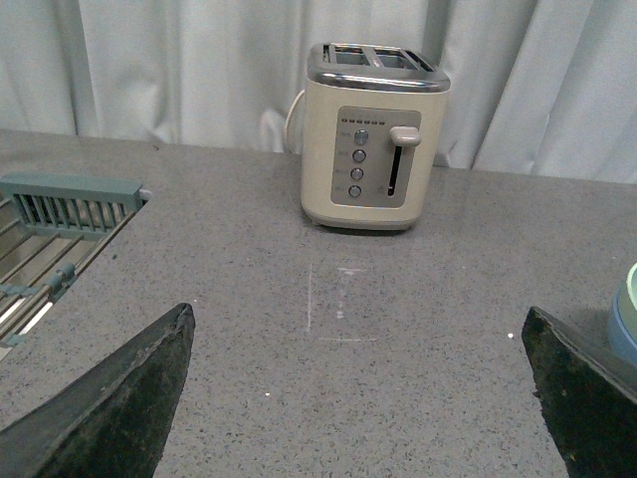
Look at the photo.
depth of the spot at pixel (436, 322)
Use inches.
Roughly 14.8 inches.
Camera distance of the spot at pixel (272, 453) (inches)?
Roughly 10.3 inches.
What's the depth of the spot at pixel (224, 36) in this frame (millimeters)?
Roughly 616 millimeters.
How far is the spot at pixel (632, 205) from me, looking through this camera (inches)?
Roughly 24.6 inches.
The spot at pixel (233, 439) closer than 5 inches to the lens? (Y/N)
N.
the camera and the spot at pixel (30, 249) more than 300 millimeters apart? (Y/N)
Y.
